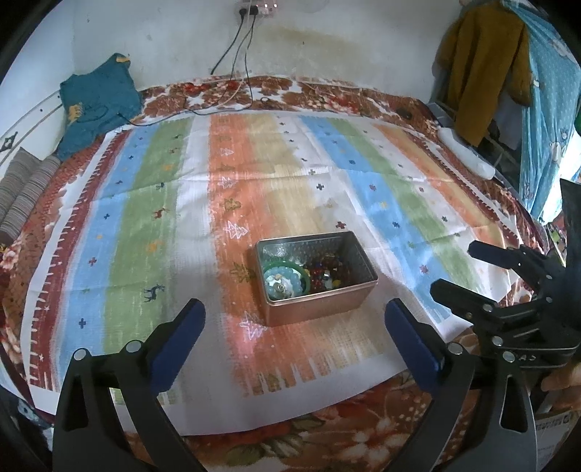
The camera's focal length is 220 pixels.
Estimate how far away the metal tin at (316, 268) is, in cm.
29.6
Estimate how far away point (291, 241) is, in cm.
29.3
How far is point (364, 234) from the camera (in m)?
0.387
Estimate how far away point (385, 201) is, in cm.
47.8
